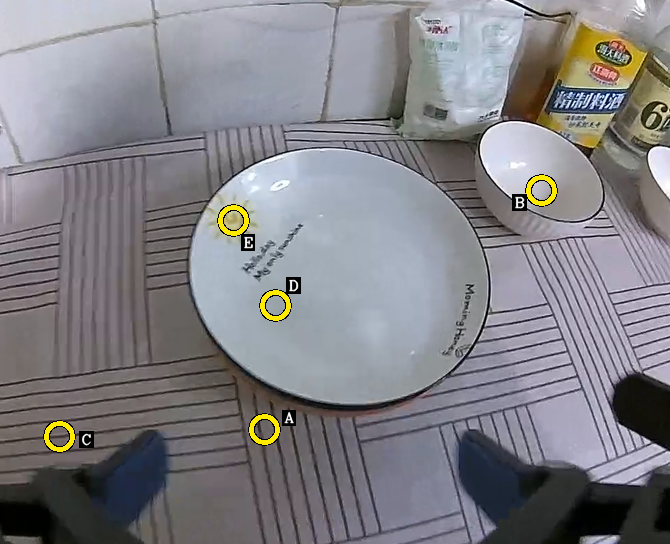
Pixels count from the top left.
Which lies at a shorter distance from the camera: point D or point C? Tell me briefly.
Going with point C.
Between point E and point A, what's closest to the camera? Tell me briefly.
Point A, it seems.
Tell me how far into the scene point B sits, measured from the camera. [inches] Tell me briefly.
Estimated at 17.9 inches.
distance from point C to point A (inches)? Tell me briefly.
~5.5 inches
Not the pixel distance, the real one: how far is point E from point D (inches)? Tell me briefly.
2.7 inches
